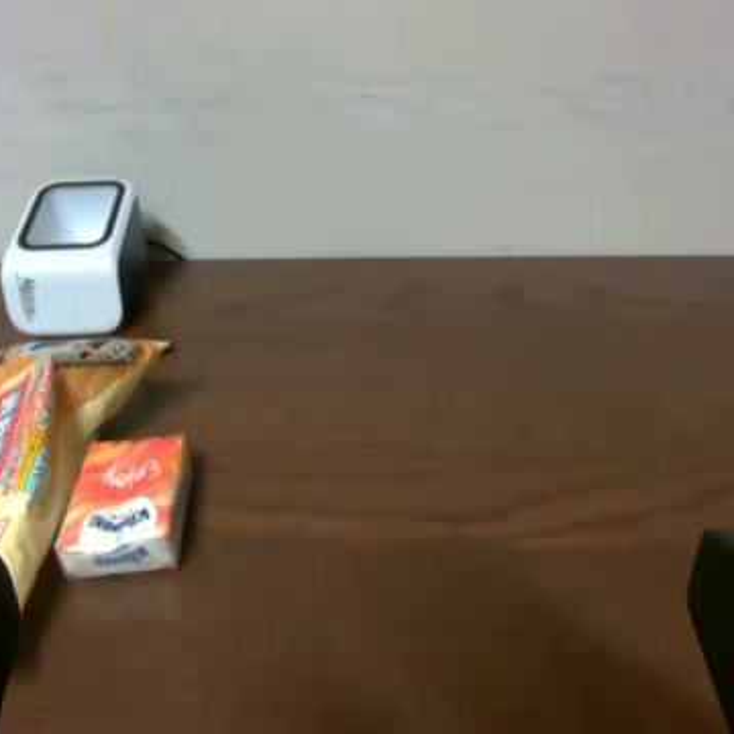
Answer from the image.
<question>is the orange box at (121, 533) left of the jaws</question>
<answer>Yes</answer>
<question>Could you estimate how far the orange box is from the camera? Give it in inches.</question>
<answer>11.6 inches from the camera.</answer>
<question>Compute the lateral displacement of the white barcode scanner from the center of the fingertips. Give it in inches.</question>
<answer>Just about 7.7 inches to the left.</answer>
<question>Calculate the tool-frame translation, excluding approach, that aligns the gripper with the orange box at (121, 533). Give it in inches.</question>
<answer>The gripper should go 3.8 inches to the left and 4.7 inches down.</answer>
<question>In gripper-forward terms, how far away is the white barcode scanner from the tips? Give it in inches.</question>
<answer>Around 15.6 inches to go.</answer>
